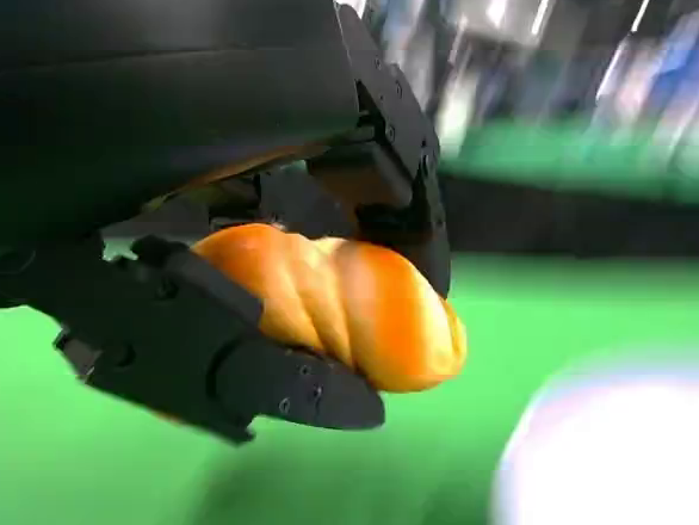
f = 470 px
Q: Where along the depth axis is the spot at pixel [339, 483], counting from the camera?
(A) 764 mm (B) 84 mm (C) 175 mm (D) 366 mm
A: C
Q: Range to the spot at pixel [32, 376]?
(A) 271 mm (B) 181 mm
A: A
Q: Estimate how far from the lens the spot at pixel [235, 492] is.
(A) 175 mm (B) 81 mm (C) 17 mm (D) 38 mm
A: A
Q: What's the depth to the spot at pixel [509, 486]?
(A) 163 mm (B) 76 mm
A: A
